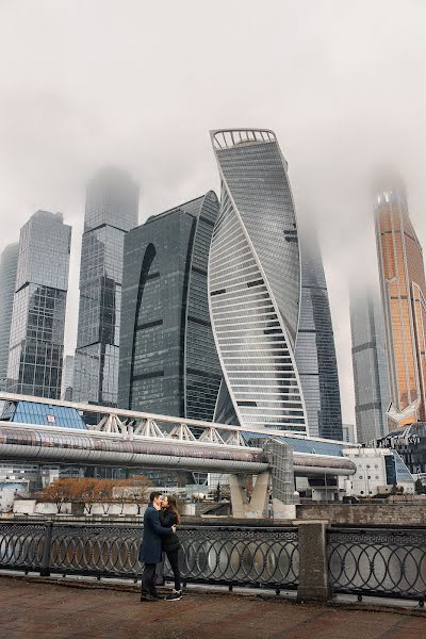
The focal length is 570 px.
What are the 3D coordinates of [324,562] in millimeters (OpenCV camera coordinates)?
(2236, 4889, 11508)

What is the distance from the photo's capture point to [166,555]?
514 inches

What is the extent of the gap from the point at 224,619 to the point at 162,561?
372 cm

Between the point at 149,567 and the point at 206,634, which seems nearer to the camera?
the point at 206,634

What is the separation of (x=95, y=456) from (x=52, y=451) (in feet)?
20.5

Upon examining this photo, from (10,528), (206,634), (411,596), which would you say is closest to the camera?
(206,634)

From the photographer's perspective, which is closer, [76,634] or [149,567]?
[76,634]

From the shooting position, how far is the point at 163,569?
14.3 metres

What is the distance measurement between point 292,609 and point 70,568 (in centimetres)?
680

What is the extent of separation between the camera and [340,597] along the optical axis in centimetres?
1186

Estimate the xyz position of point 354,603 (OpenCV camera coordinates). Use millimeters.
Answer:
(2725, 5482, 11062)

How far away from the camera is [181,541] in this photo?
14.4 metres

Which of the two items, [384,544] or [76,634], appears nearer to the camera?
[76,634]

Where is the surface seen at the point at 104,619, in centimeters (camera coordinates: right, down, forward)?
(-196, 543, 1037)

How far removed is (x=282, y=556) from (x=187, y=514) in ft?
145

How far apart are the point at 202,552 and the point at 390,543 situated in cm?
517

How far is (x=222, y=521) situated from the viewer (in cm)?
6072

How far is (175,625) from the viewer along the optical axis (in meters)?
9.74

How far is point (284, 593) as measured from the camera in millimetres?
12266

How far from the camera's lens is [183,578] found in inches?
534

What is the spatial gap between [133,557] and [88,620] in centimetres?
574

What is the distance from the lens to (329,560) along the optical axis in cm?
1199

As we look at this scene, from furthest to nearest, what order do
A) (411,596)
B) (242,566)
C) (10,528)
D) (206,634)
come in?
1. (10,528)
2. (242,566)
3. (411,596)
4. (206,634)
